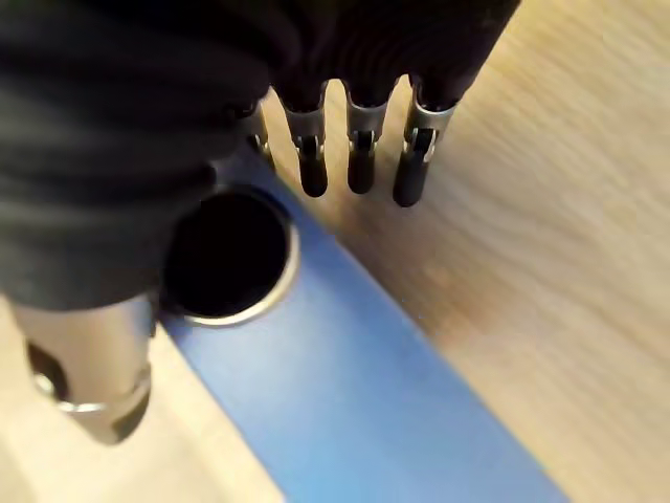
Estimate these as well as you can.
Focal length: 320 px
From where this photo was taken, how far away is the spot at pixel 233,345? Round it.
0.11 meters
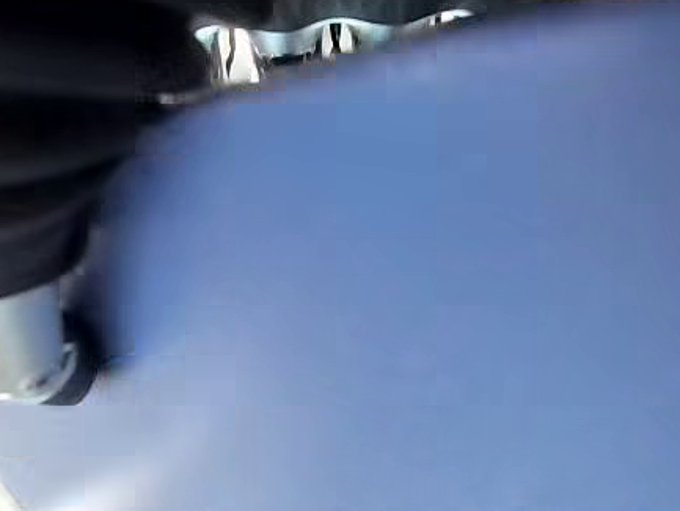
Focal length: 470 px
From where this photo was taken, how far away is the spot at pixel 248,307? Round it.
0.07 meters
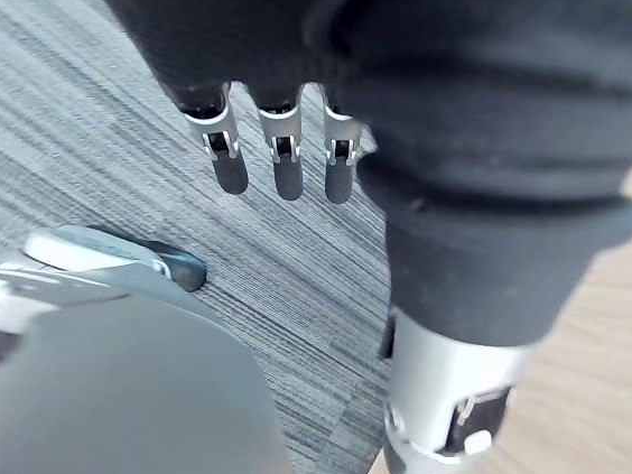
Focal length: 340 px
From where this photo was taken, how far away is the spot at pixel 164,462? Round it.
0.10 meters
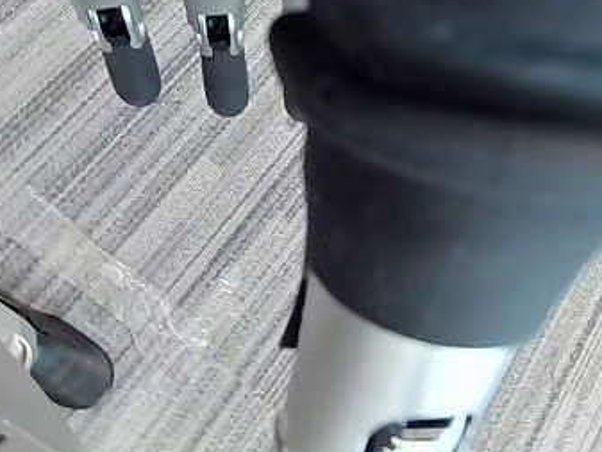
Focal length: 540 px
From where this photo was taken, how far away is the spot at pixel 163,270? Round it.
0.59 meters
